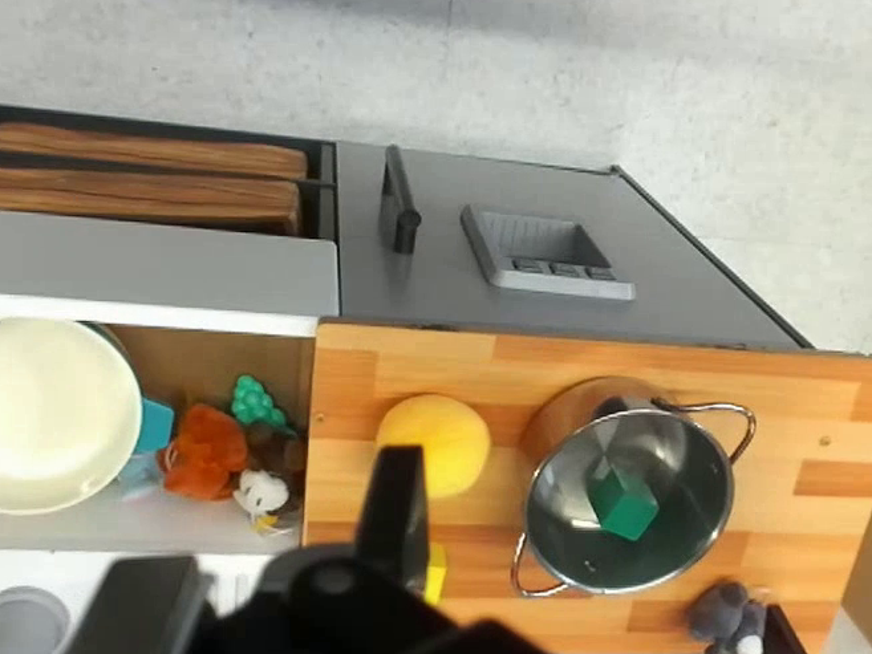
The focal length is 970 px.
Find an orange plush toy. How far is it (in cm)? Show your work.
Position in the image: (203, 462)
Endpoints: (184, 495), (224, 414)
Span in pixels = √((224 - 184)² + (495 - 414)²) = 90 px
Physical span ≈ 5.8 cm
Depth = focal length × physical span / span in pixels = 970 × 5.8 / 90 = 62.5 cm
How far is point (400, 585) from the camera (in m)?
0.113
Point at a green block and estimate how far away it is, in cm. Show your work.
Position in the image: (623, 502)
Endpoints: (586, 487), (653, 519)
Span in pixels = √((653 - 586)² + (519 - 487)²) = 74 px
Physical span ≈ 4.9 cm
Depth = focal length × physical span / span in pixels = 970 × 4.9 / 74 = 64.2 cm
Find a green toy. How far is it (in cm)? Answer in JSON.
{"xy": [251, 402], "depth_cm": 65.4}
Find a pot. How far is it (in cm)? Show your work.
Position in the image: (611, 429)
Endpoints: (625, 592), (642, 380)
Span in pixels = √((642 - 625)² + (592 - 380)²) = 213 px
Physical span ≈ 13.3 cm
Depth = focal length × physical span / span in pixels = 970 × 13.3 / 213 = 60.6 cm
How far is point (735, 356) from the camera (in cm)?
61.9
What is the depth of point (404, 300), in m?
0.626
